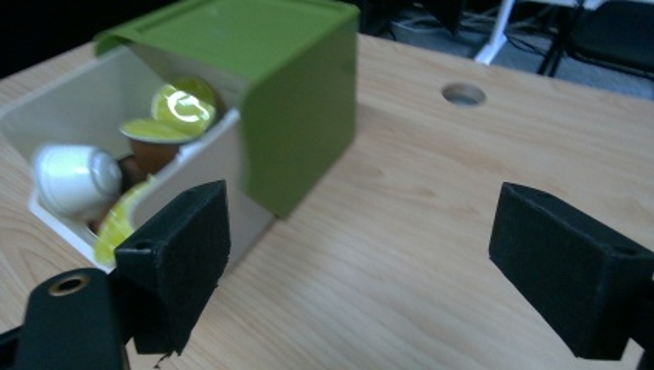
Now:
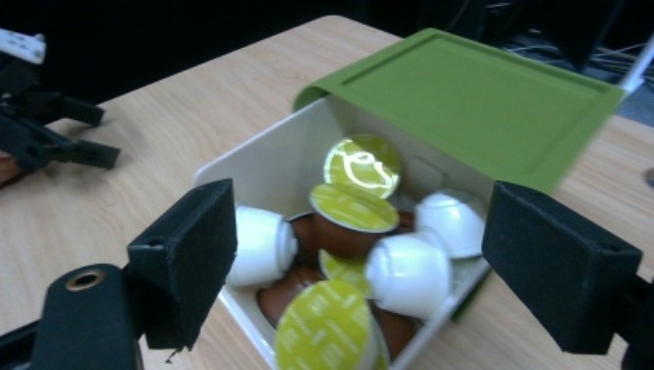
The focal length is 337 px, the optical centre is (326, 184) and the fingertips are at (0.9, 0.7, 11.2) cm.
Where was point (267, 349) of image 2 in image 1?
[88, 249]
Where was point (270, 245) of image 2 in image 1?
[82, 170]
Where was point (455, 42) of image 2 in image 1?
out of view
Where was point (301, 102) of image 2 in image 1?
[101, 50]
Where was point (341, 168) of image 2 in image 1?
[166, 109]
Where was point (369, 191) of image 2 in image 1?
[192, 124]
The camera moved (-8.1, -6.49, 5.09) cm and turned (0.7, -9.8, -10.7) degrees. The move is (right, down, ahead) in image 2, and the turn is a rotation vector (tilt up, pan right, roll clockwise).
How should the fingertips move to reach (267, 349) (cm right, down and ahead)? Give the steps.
In image 1: (88, 249)
Lens distortion: small
Without the rotation = (88, 249) rotated by (-0.7, 9.8, 10.7) degrees = (158, 211)
Parallax in y = 211 − 349 = -138 px
Pixels from centre = 211 − 184 = 27 px
Depth = (focal length × move down − pixels from centre × move ahead) ÷ parallax = (337 × (-6.49) − 27 × 5.09) ÷ (-138) = (-2187.13 − 137.43) ÷ (-138) = -2324.56 ÷ (-138) = 16.8 cm
Right of the camera = (x − centre x) × depth ÷ focal length = (267 − 326) × 16.8 ÷ 337 = -2.9 cm
Down from the camera = (y − centre y) × depth ÷ focal length = (349 − 184) × 16.8 ÷ 337 = 8.2 cm
From the fingertips = (right, down, depth) − fingertips = (-2.9, 8.2, 16.8) − (0.9, 0.7, 11.2) = (-3.8, 7.5, 5.6) cm
Is that point where the fingertips would close? no
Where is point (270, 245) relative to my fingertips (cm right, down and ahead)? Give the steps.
In image 1: (82, 170)
Lens distortion: small
Without the rotation = (82, 170) rotated by (-0.7, 9.8, 10.7) degrees = (166, 140)
Parallax in y = 140 − 245 = -105 px
Pixels from centre = 140 − 184 = -44 px
Depth = (focal length × move down − pixels from centre × move ahead) ÷ parallax = (337 × (-6.49) − (-44) × 5.09) ÷ (-105) = (-2187.13 − (-223.96)) ÷ (-105) = -1963.17 ÷ (-105) = 18.7 cm
Right of the camera = (x − centre x) × depth ÷ focal length = (270 − 326) × 18.7 ÷ 337 = -3.1 cm
Down from the camera = (y − centre y) × depth ÷ focal length = (245 − 184) × 18.7 ÷ 337 = 3.4 cm
From the fingertips = (right, down, depth) − fingertips = (-3.1, 3.4, 18.7) − (0.9, 0.7, 11.2) = (-4.0, 2.7, 7.5) cm
Is that point where the fingertips would close? no
